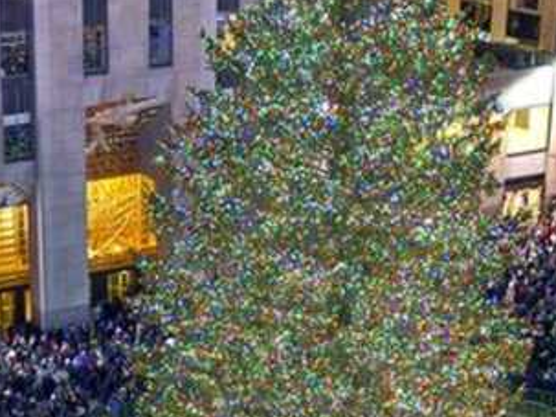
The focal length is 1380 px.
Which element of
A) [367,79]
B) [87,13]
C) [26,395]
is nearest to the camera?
[367,79]

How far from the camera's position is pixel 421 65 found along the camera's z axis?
924 inches

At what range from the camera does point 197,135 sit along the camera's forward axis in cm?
2445

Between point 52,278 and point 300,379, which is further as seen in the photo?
point 52,278

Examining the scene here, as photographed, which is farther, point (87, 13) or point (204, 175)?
point (87, 13)

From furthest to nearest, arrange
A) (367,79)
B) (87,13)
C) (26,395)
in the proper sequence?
1. (87,13)
2. (26,395)
3. (367,79)

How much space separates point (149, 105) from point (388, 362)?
1946 cm

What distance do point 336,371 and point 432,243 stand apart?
284cm

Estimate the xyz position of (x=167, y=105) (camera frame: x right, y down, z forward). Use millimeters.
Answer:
(-3328, -3104, 41848)

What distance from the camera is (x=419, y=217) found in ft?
78.5

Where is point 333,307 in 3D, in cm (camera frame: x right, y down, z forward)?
(97, 175, 2429)

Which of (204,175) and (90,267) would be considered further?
(90,267)

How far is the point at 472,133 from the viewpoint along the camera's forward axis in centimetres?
2418

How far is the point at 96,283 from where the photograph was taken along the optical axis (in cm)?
4335

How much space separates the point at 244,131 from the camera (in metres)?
24.0

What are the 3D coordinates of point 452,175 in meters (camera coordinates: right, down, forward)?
(3.01, -0.57, 23.87)

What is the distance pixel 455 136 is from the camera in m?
24.1

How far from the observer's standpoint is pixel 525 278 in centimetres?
3817

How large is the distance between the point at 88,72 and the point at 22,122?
2.42m

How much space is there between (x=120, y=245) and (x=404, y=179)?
21.5 meters

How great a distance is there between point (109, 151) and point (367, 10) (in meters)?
20.9

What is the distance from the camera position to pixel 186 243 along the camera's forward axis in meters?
24.5

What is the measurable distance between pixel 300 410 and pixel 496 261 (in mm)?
4445
